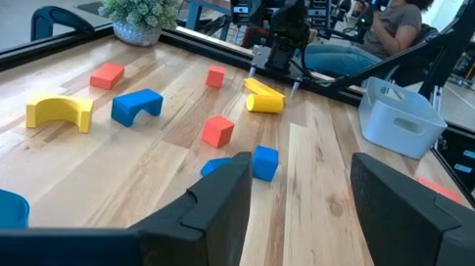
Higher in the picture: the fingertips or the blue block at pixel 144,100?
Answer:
The blue block at pixel 144,100 is higher in the picture.
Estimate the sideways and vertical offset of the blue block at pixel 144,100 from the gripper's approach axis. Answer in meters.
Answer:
To center the blue block at pixel 144,100 on the tool axis, the gripper moves 0.188 m to the left and 0.071 m down.
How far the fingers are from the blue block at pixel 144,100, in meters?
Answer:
It's 0.363 m.
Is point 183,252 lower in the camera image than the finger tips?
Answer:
Yes.
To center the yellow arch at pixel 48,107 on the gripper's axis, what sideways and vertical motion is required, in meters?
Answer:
To center the yellow arch at pixel 48,107 on the tool axis, the gripper moves 0.273 m to the left and 0.060 m down.
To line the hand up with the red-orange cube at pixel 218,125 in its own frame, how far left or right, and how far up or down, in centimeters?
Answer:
Move the gripper 9.1 cm to the left and 10.5 cm down.
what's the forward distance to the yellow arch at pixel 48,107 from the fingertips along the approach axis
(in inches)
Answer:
Roughly 9.5 in.
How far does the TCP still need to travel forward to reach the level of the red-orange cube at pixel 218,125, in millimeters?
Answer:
I'd say 298 mm.
